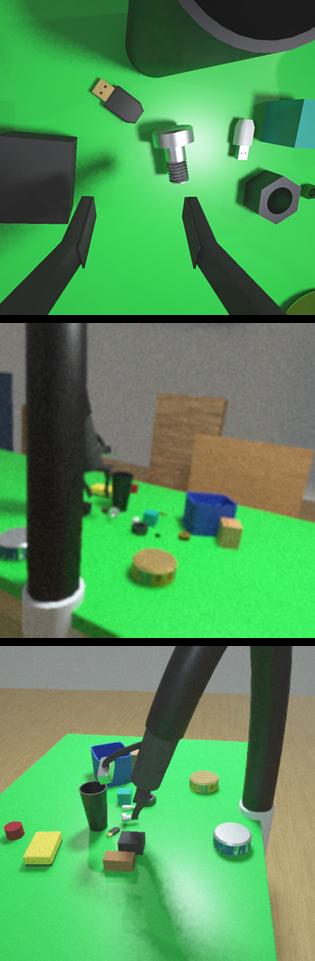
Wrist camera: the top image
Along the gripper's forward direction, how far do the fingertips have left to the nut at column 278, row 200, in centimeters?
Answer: 6.5 cm
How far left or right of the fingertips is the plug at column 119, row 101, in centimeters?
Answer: Left 1.5 cm
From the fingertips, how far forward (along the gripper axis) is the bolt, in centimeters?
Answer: 5.0 cm
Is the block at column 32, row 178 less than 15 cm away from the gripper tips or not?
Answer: Yes
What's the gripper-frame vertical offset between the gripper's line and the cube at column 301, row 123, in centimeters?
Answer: Up 2.2 cm
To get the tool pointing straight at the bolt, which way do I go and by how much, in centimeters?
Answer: Right 2.7 cm; up 0.3 cm
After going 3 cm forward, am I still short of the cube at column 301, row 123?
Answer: Yes
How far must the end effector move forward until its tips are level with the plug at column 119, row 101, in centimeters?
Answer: 6.9 cm
